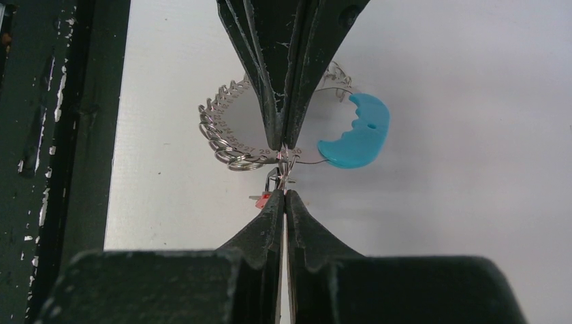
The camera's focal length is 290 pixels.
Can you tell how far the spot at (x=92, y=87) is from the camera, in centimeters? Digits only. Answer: 25.5
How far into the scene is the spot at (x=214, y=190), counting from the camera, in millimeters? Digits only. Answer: 247
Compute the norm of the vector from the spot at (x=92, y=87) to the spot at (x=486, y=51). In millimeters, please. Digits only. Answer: 444
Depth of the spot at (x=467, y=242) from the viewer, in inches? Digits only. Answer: 11.7
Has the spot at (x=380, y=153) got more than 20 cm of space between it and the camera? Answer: Yep.
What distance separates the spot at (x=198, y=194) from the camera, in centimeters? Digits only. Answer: 24.4
